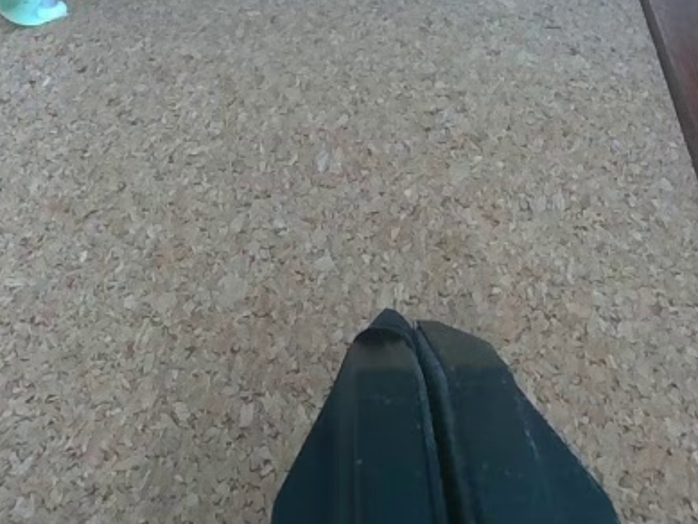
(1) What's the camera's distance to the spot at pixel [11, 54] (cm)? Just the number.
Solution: 17.1
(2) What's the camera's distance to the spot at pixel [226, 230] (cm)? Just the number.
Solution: 12.8
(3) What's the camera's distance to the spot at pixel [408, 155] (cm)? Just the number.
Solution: 14.0
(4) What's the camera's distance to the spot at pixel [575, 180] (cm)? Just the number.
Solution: 13.4
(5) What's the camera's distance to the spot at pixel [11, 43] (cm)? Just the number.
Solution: 17.4
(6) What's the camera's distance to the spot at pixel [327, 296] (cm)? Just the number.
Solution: 11.7
